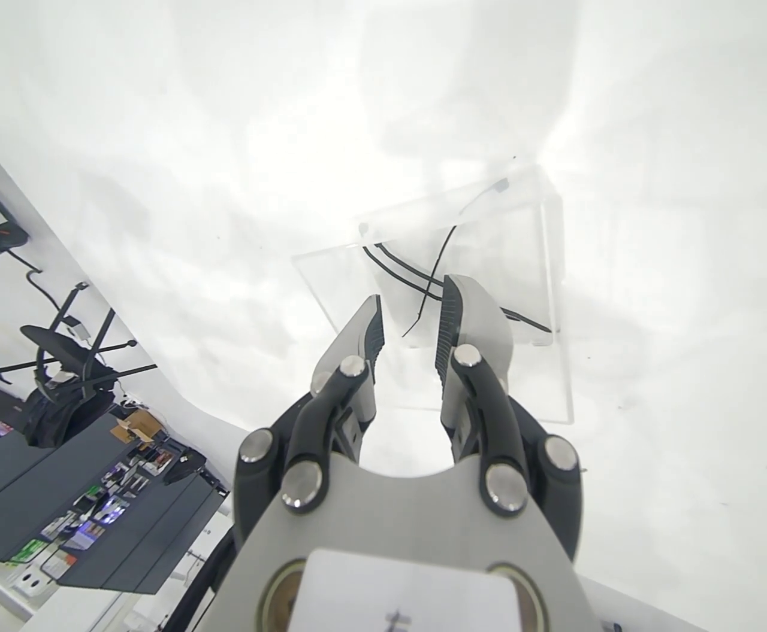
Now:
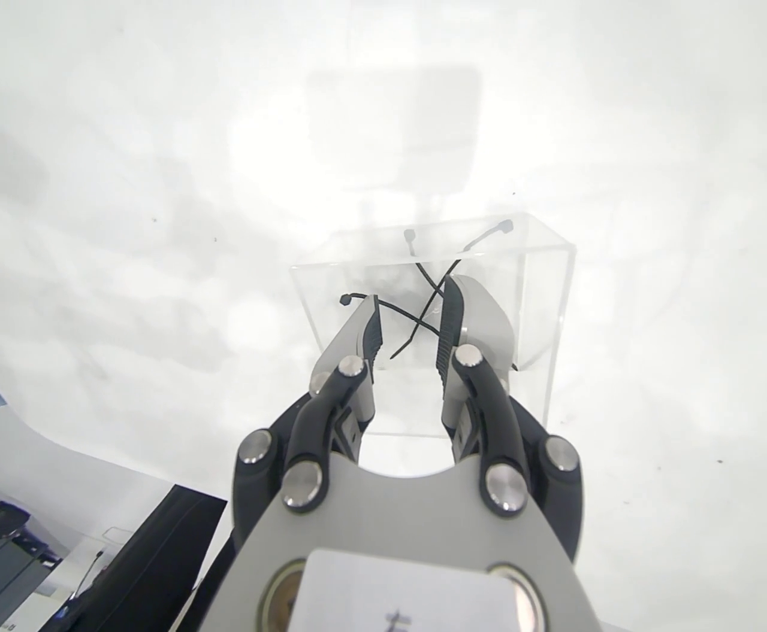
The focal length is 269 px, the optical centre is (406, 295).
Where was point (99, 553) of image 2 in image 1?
hidden
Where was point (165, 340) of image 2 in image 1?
[247, 332]
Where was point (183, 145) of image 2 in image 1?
[221, 171]
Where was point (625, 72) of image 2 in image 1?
out of view
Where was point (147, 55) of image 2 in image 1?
[179, 100]
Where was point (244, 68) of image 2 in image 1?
[246, 90]
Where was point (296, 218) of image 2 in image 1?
[314, 218]
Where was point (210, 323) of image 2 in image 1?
[272, 317]
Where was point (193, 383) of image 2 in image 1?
[272, 366]
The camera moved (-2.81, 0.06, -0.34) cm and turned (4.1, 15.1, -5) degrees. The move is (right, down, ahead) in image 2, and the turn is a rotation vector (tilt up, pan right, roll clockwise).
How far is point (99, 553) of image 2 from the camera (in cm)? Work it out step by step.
Match in image 1: hidden, so can't triangulate
Depth by eye: about 273.9 cm
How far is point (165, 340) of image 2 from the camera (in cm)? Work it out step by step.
Match in image 1: (247, 332)
Lens distortion: small
Corrected for the turn = (247, 332) rotated by (-4.1, -15.1, 5) degrees = (123, 342)
Shift in x = 123 - 165 = -42 px
Pixels from centre = 123 - 406 = -283 px
Depth = (focal length * move right - pixels from centre * move ahead) / shift = (269 * (-2.81) - (-283) * (-0.34)) / (-42) = (-755.89 - 96.22) / (-42) = -852.11 / (-42) = 20.3 cm
